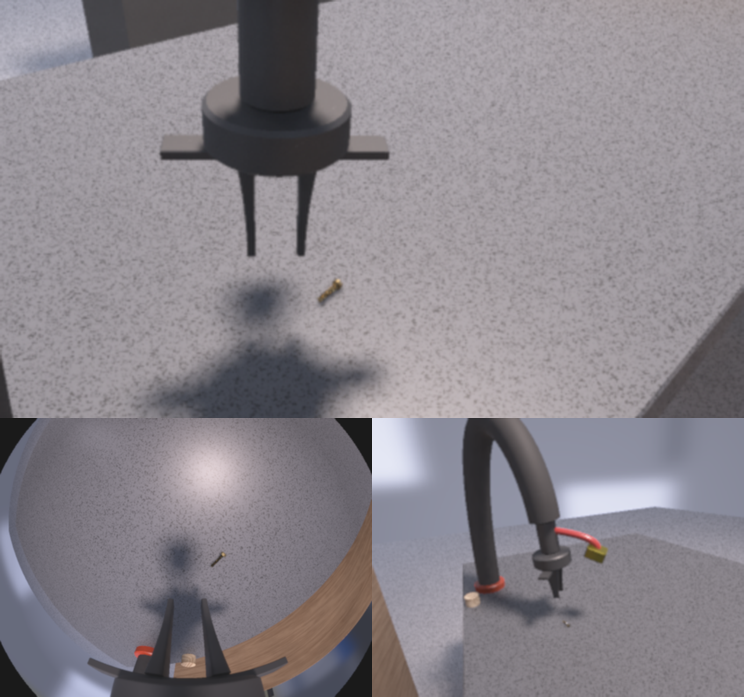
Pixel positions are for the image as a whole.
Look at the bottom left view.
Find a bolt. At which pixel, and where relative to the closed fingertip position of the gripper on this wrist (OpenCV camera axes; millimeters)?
(218, 559), offset (39, -42, 35)

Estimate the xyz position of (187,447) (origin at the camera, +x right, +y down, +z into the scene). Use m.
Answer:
(0.002, -0.130, 0.109)

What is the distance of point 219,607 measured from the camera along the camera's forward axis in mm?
185

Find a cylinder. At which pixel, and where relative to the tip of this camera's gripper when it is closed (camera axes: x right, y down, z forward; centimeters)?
(188, 660), offset (0.5, 20.0, 11.4)

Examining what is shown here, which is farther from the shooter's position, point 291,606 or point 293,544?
point 291,606

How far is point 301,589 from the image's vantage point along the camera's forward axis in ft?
0.538

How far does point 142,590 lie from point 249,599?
171 millimetres

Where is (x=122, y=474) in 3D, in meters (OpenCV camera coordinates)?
(-0.082, -0.107, 0.125)

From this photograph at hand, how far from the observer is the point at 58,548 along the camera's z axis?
0.174m

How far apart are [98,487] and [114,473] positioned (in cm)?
3.1

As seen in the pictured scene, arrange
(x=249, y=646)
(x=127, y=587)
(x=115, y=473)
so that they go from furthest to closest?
(x=249, y=646) → (x=127, y=587) → (x=115, y=473)

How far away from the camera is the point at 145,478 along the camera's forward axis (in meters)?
0.127

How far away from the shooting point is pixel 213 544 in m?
0.150

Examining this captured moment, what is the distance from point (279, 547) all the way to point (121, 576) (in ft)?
0.782

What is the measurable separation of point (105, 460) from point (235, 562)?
232 millimetres

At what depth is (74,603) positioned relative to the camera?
9.04 inches

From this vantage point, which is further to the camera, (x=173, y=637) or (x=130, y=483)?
(x=173, y=637)

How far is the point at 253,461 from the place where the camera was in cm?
10.7

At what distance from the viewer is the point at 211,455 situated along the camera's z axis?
0.364 ft
